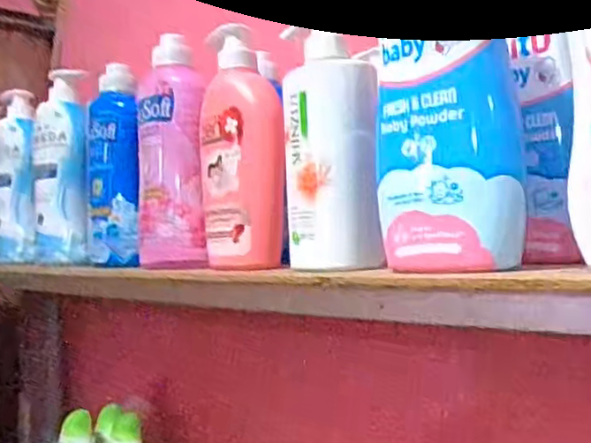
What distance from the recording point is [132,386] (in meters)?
0.994

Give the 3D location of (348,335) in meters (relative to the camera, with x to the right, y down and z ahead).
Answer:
(0.063, 0.137, 0.744)

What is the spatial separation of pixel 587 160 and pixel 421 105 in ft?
0.332

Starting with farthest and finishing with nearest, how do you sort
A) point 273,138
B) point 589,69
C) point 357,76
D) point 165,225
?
point 165,225 > point 273,138 > point 357,76 > point 589,69

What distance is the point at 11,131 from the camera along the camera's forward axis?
909 millimetres

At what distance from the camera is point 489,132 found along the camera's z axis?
1.213 feet

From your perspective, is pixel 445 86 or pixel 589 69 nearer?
pixel 589 69

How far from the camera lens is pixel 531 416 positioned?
58.1 centimetres

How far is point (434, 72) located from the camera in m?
0.371

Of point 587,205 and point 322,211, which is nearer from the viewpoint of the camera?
point 587,205

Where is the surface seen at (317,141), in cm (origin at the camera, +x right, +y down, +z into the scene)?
(1.6, -5.8, 45.5)

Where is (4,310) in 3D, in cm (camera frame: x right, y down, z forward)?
(-53.8, 16.4, 115.3)

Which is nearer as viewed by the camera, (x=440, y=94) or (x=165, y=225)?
(x=440, y=94)

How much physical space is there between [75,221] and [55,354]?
1.899 feet

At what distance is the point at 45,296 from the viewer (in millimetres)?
1255

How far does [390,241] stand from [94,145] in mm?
467

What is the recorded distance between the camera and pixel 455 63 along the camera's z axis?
36.7cm

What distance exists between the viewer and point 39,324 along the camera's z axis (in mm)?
1233

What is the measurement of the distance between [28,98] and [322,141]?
2.217ft

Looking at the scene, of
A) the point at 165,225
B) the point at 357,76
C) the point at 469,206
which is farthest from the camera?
the point at 165,225

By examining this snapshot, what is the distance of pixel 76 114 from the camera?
0.808 m

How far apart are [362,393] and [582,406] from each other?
0.266 metres

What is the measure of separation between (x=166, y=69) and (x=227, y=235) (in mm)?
196
